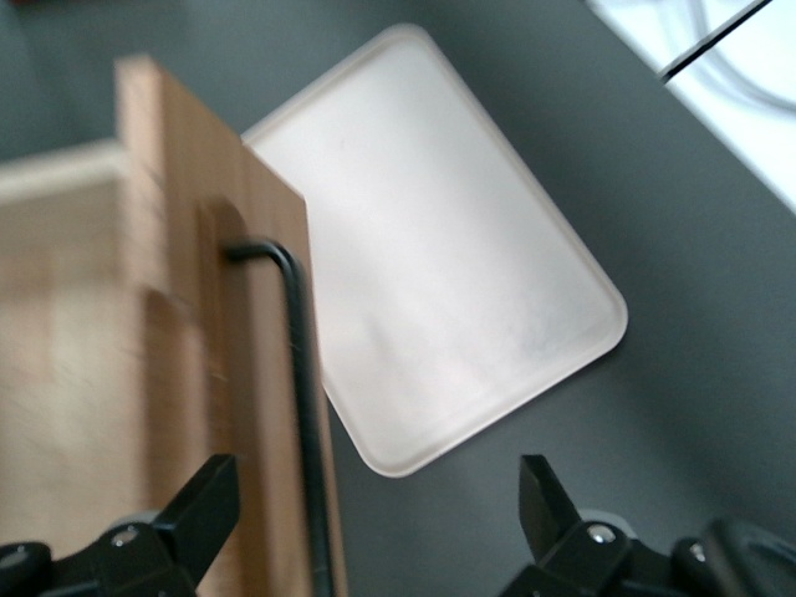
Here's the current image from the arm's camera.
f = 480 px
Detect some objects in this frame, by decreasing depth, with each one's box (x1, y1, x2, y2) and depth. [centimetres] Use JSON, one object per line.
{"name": "white plastic tray", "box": [246, 25, 627, 476], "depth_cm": 45.9}
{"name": "wooden drawer", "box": [0, 57, 312, 596], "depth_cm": 16.2}

